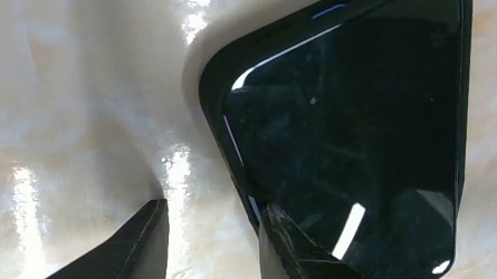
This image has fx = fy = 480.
Operator: Would you need to subtract from the black phone's x-coordinate to reach the centre's x?
Robot: yes
Operator: With the gripper at the image centre, which of its sides is less likely to bump the black phone, left or right?
Robot: left
